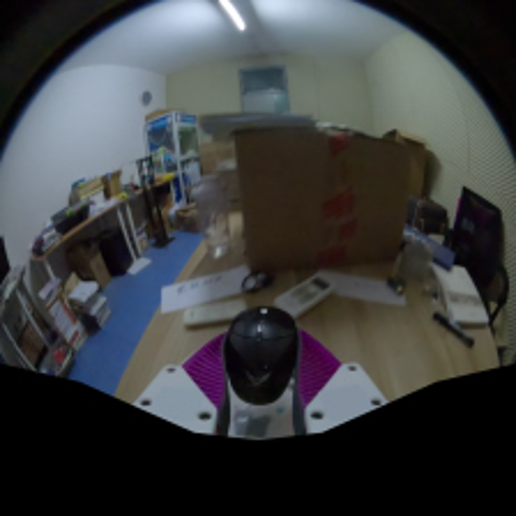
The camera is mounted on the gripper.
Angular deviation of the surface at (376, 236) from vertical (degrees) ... 2
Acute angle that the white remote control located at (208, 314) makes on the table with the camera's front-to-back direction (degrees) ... 80
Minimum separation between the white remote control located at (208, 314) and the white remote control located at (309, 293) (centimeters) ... 5.7
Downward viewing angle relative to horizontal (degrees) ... 31
